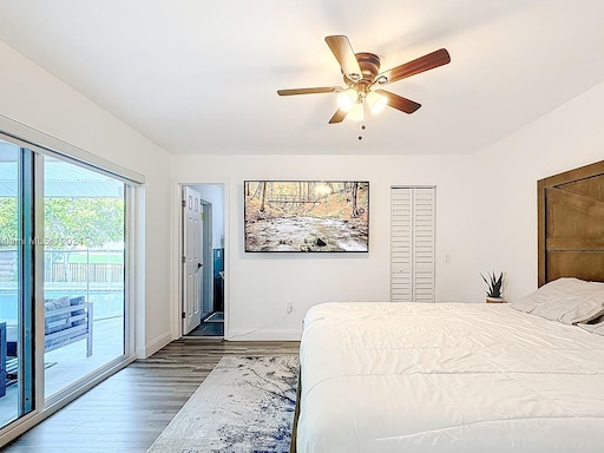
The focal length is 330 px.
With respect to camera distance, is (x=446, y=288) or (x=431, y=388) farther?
(x=446, y=288)

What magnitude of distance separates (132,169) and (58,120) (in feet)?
3.40

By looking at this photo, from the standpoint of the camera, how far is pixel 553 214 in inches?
113

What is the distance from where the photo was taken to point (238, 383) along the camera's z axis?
9.41 feet

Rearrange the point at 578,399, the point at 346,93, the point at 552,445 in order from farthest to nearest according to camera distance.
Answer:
1. the point at 346,93
2. the point at 578,399
3. the point at 552,445

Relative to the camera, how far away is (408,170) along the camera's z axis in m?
4.37

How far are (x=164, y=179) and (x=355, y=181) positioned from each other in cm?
244

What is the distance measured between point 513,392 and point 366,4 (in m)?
1.79

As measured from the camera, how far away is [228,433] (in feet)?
6.88

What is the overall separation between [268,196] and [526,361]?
3.36 meters

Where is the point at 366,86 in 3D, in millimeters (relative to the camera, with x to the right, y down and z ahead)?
(405, -868, 2116)

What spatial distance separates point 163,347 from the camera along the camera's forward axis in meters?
4.02

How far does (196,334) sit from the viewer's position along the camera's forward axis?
4.60 meters

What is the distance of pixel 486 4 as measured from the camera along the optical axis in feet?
5.41

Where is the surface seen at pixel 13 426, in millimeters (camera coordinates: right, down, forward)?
(-1858, 1294, 2129)

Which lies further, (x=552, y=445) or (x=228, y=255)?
(x=228, y=255)

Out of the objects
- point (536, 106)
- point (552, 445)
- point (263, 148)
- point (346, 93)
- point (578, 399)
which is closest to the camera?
point (552, 445)

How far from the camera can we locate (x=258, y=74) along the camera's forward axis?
2.36m

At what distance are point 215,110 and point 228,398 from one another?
242 cm

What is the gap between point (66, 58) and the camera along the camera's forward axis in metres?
2.22

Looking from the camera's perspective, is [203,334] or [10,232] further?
[203,334]

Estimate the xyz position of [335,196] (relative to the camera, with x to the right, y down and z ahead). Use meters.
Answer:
(0.44, -0.38, 4.27)

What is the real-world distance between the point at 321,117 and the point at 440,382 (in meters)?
2.50
